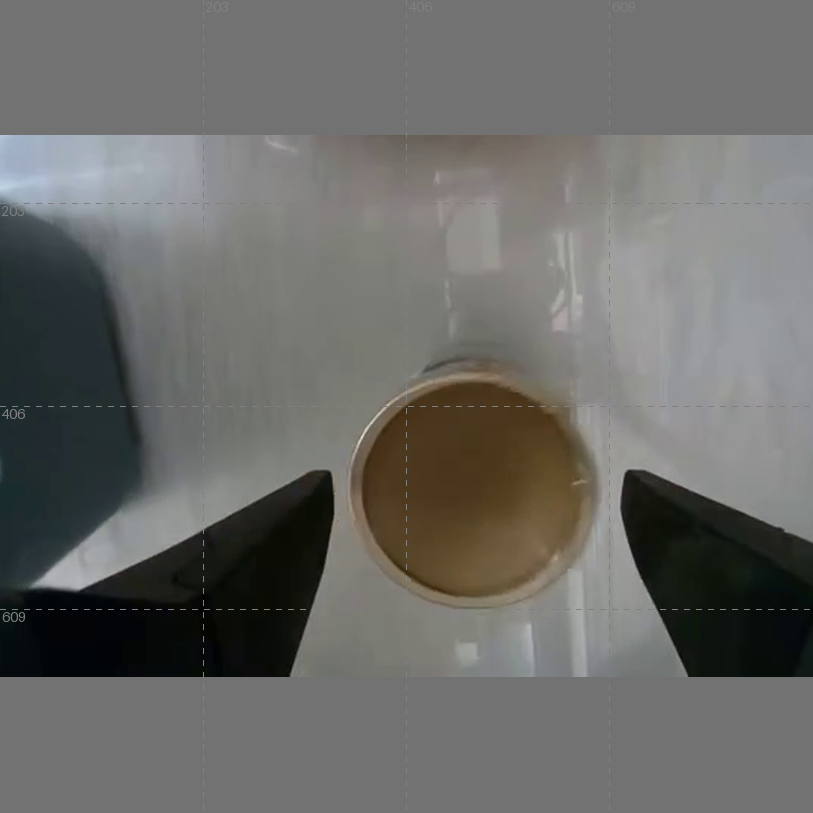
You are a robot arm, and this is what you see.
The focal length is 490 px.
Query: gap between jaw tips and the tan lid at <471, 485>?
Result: 4 millimetres
